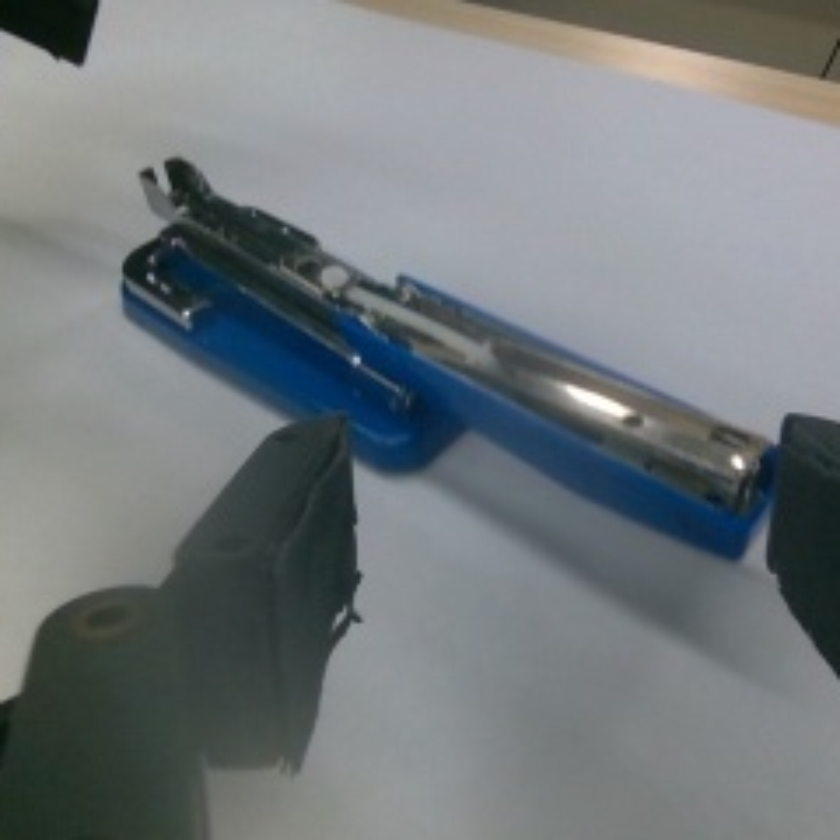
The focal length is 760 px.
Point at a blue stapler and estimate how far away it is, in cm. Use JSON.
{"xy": [341, 341], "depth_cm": 20.2}
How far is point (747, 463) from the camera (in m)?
0.144
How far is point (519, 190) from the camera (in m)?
0.298
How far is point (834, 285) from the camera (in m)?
0.246
